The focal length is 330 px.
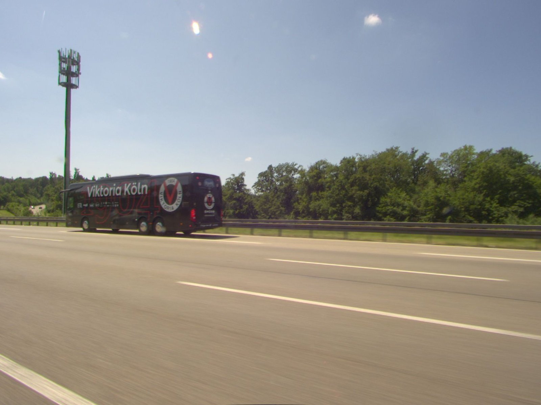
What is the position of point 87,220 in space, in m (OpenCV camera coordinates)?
(-12.76, 1.20, 22.95)

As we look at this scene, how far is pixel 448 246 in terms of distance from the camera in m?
14.4

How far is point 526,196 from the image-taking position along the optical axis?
226ft

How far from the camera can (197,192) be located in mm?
17422

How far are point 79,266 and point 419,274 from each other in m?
8.92

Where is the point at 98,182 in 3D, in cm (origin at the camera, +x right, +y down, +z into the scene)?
(-1155, -132, 2213)

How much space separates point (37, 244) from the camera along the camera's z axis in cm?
1510

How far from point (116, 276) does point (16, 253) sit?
728 cm

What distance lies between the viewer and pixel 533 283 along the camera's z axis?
22.8 ft

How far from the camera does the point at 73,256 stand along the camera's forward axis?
11110 millimetres

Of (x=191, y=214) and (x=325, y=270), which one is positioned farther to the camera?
(x=191, y=214)

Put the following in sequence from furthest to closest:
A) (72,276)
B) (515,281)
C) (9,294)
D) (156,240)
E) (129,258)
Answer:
(156,240) > (129,258) > (72,276) > (515,281) > (9,294)

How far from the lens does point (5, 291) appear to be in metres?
6.20

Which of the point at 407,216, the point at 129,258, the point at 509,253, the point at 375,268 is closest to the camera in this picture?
the point at 375,268

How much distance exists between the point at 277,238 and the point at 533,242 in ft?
40.3

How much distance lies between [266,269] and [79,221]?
19629mm

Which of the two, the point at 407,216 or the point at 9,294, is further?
the point at 407,216

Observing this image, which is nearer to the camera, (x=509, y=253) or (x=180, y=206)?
(x=509, y=253)

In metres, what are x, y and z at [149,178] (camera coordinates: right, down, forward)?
(-7.23, -1.40, 19.71)

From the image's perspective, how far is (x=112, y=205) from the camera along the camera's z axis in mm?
21407

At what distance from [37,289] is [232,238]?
468 inches

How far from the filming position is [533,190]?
69415 millimetres

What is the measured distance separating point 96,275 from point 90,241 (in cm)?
995
